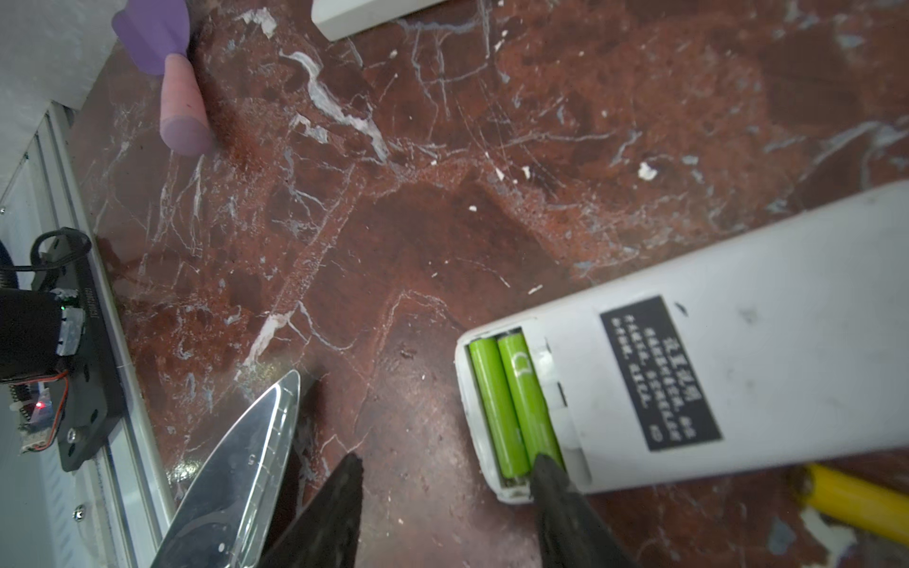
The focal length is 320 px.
I want to touch the large remote near (737, 354). How should I move, in my own frame?
3.1 inches to the right, 1.4 inches up and 0.2 inches forward
